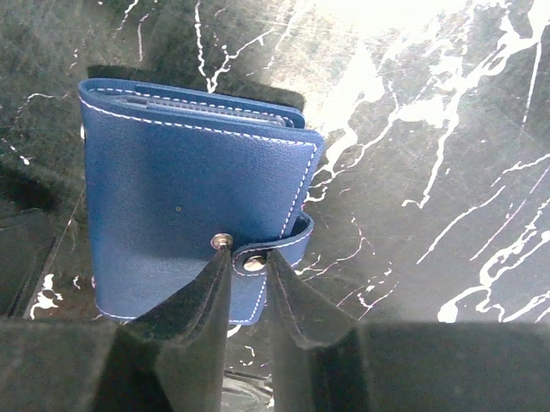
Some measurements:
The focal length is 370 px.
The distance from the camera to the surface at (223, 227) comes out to 14.4 cm.
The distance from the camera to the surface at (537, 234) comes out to 19.7 cm.
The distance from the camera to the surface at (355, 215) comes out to 17.0 cm.
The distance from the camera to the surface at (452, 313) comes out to 23.3 cm.
